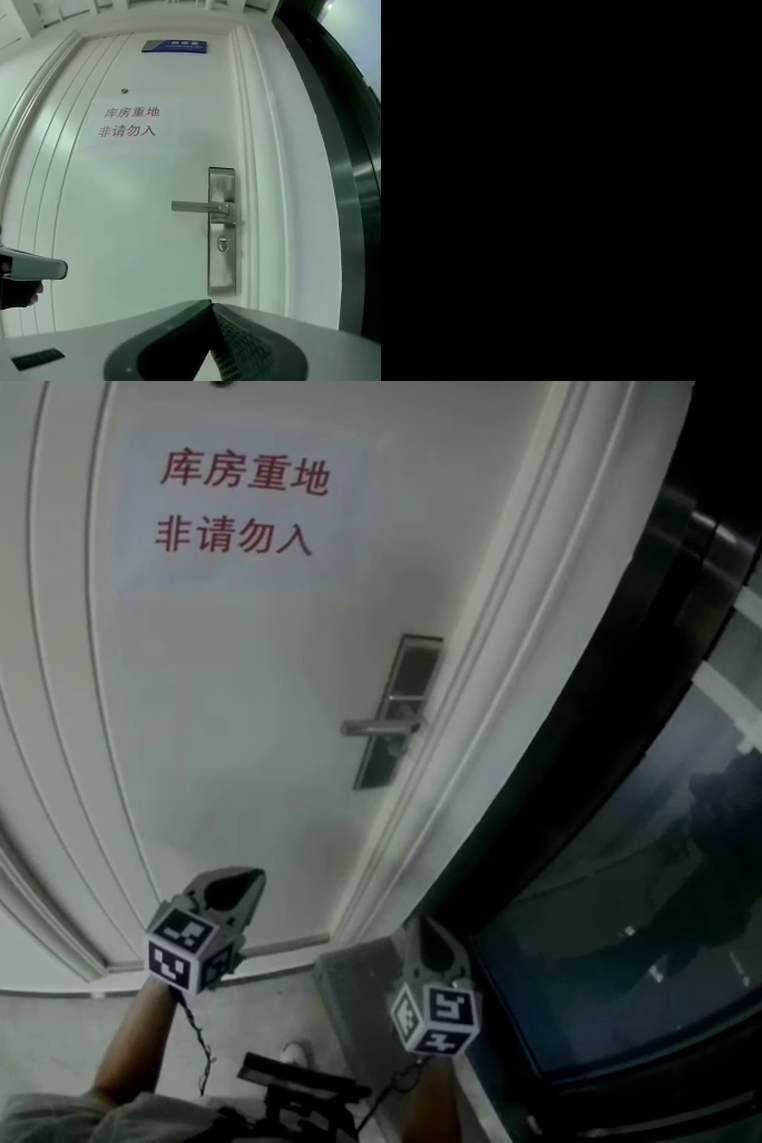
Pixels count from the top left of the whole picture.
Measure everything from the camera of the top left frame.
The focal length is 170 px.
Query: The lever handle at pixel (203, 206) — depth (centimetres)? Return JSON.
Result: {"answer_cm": 36.4}
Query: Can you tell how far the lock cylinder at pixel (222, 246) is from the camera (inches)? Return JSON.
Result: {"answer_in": 15.3}
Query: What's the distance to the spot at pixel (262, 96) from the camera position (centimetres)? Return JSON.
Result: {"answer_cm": 51.1}
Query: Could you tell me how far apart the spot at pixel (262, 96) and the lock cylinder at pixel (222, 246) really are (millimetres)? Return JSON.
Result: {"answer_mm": 502}
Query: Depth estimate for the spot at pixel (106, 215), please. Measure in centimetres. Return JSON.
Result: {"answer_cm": 42.6}
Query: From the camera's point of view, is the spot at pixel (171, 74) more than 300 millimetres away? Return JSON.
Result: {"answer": true}
